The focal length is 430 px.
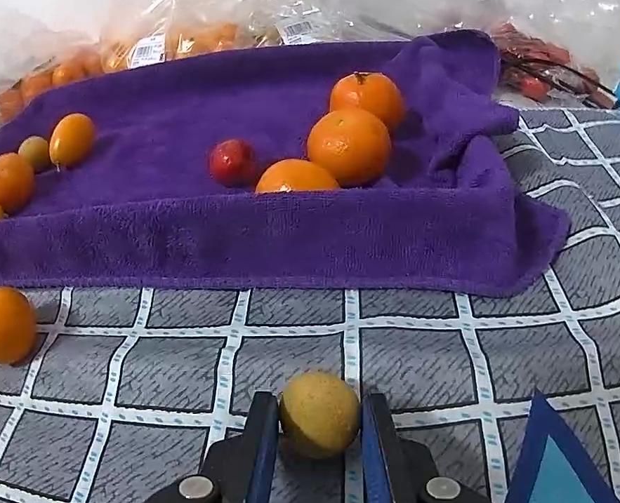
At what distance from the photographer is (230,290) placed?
0.17 m

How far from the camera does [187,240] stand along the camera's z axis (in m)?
0.16

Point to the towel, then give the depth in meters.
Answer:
(199, 248), 0.162 meters

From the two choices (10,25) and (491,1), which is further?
(10,25)

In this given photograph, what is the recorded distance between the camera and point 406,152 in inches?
8.82

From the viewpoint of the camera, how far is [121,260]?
16.8 centimetres

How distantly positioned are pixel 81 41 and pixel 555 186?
1.714 ft

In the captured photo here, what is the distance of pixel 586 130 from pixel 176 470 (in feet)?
0.99

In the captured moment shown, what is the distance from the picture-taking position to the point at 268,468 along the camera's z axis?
0.292ft

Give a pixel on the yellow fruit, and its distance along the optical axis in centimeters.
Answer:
(319, 413), 10.8 centimeters

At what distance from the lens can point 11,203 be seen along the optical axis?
22.5cm

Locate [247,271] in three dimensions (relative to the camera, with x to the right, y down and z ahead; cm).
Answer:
(-2.4, 0.8, 16.7)

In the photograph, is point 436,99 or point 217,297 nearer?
point 217,297

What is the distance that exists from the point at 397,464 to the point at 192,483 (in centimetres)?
4.2

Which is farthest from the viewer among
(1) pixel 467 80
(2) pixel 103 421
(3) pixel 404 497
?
(1) pixel 467 80

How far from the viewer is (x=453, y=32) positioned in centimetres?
29.8

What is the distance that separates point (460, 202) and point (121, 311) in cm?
14.1

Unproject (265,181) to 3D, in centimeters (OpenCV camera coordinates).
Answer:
(-1.8, -2.9, 17.5)

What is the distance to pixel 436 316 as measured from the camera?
15.2 cm
